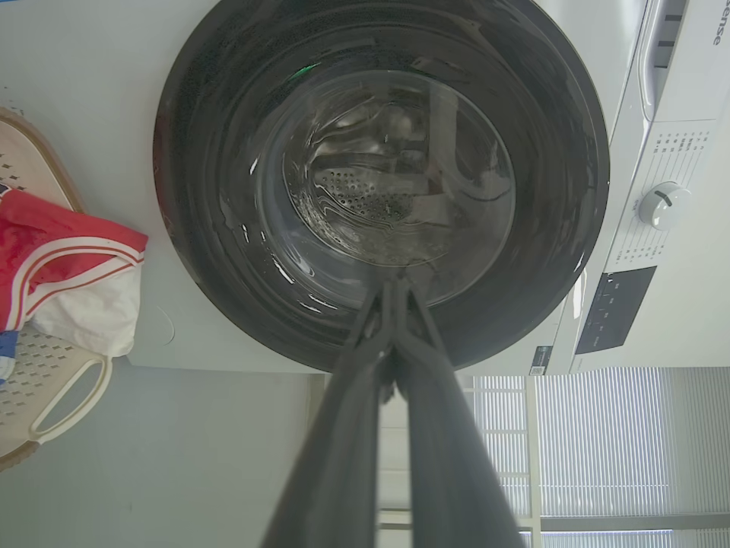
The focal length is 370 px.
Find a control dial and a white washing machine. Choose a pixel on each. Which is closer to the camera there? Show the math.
Control dial: at (664, 206), depth ≈ 43.8 cm
White washing machine: at (72, 59), depth ≈ 37.1 cm
Compare the depths: 37.1 < 43.8
Closer to the camera: white washing machine
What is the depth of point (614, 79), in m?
0.366
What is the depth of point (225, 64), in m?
0.343
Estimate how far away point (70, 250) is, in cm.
39.9
